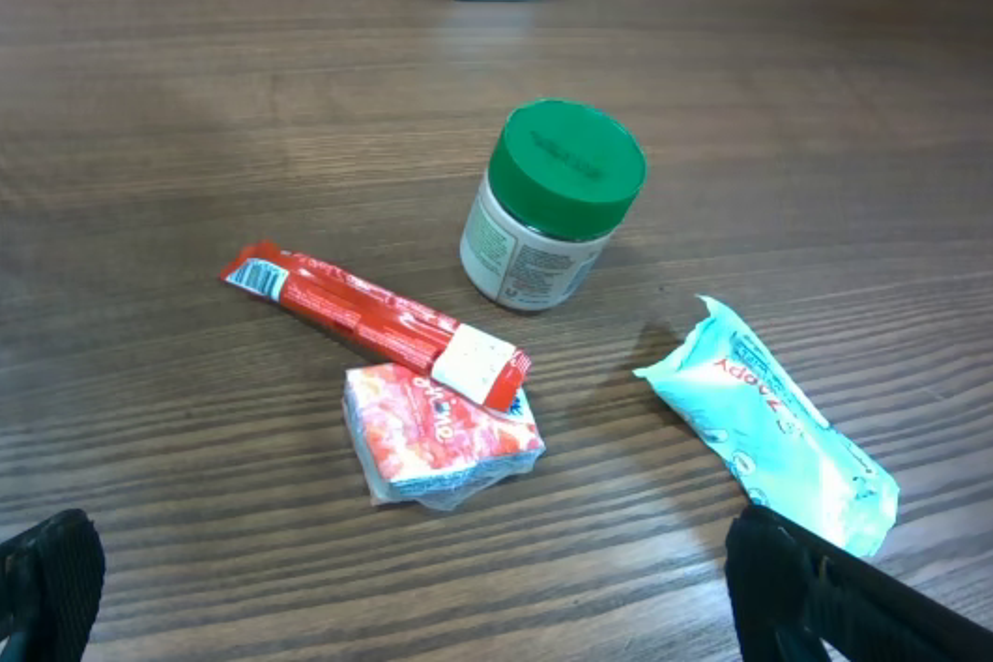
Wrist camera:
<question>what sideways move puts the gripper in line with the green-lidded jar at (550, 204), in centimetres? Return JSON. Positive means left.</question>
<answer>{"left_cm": -5.6}</answer>
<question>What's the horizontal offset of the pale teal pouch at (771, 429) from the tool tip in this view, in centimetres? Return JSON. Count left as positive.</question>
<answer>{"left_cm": -15.8}</answer>
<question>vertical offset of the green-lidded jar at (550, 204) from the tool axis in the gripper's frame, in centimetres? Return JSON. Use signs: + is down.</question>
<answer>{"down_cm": -0.7}</answer>
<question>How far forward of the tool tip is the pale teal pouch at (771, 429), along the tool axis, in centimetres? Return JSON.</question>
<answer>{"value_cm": 15.1}</answer>
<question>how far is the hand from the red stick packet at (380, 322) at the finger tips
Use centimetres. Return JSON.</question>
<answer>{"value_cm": 17.2}</answer>
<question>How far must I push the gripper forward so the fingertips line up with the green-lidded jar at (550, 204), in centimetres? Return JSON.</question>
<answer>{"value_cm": 17.8}</answer>
